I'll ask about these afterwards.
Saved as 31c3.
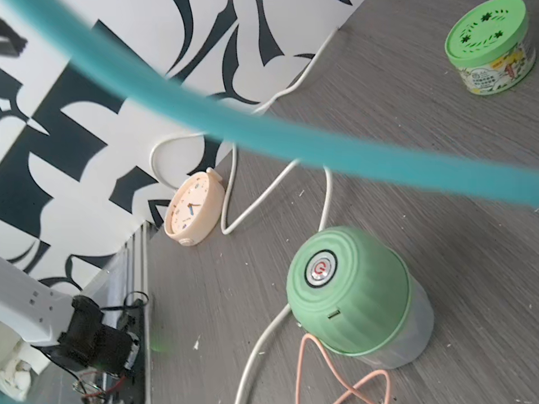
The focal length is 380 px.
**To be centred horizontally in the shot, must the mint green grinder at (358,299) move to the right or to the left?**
Left.

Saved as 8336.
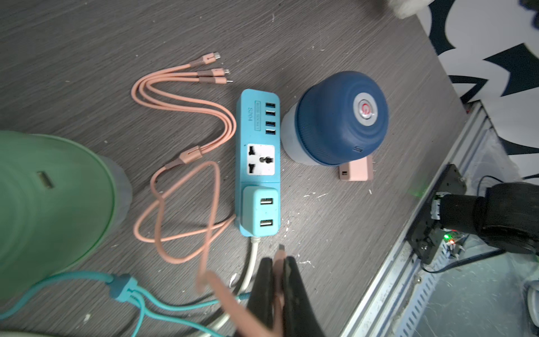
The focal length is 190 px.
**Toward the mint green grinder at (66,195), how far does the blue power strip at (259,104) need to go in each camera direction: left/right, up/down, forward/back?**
99 mm to the left; 81 mm down; 113 mm back.

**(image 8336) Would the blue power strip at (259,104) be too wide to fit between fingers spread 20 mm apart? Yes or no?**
Yes.

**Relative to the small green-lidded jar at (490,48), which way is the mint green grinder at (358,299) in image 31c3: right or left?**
Left.

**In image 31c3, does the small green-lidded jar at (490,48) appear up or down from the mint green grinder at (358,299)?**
Up.

